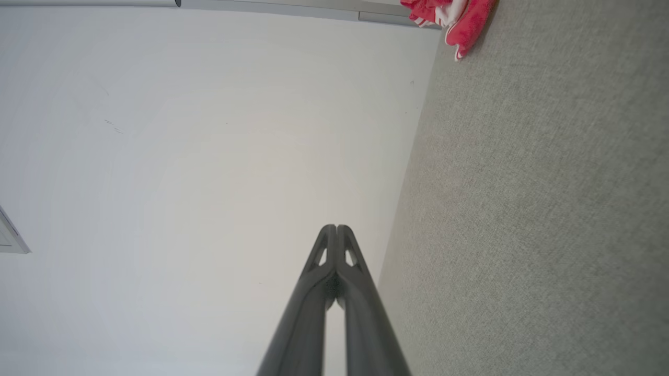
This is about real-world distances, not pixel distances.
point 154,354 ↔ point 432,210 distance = 1069mm.
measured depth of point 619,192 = 107mm.
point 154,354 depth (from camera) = 852mm.
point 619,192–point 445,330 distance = 184mm.
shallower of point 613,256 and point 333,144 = Point 613,256.
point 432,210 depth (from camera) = 278mm.
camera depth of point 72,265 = 676mm.
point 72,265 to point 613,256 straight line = 1030mm.
